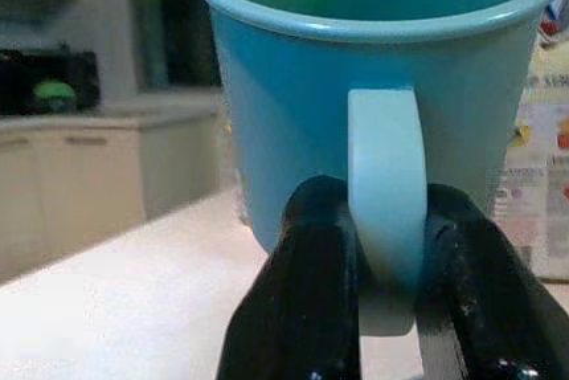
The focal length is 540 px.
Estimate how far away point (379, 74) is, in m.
0.097
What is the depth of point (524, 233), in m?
0.427
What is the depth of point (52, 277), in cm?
48.0
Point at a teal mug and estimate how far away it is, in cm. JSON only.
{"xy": [377, 29], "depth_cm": 9.2}
